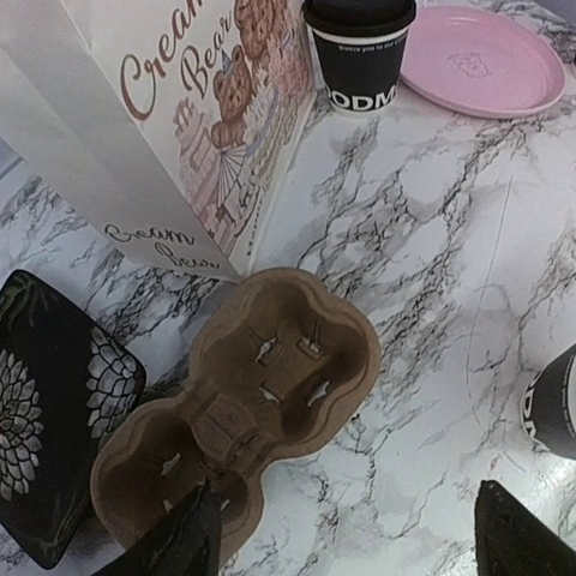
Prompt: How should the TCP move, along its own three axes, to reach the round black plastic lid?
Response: 0.2 inches to the right, 6.6 inches up and 9.6 inches forward to reach the round black plastic lid.

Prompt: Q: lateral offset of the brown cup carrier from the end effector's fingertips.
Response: That's 1.7 inches to the left.

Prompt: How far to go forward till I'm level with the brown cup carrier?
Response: Approx. 6.6 inches.

